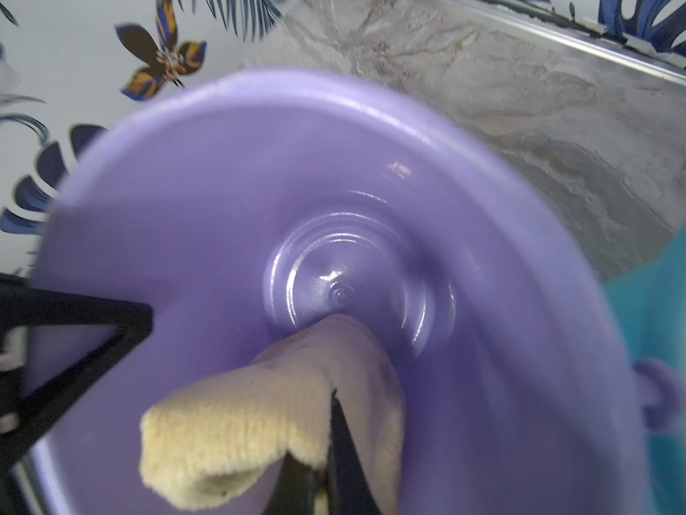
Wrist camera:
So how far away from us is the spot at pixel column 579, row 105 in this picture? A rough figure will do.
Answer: The estimated depth of the spot at pixel column 579, row 105 from the camera is 325 mm.
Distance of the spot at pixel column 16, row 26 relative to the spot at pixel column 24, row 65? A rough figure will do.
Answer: The Euclidean distance from the spot at pixel column 24, row 65 to the spot at pixel column 16, row 26 measures 32 mm.
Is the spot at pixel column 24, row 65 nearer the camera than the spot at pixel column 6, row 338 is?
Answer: No
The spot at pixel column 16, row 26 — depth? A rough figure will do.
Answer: The depth of the spot at pixel column 16, row 26 is 261 mm.
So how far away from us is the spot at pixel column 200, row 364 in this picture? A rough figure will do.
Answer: The depth of the spot at pixel column 200, row 364 is 174 mm.
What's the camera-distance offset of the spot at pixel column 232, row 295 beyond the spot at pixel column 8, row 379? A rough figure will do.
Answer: Taking the spot at pixel column 8, row 379 as the reference, the spot at pixel column 232, row 295 is farther away by 111 mm.
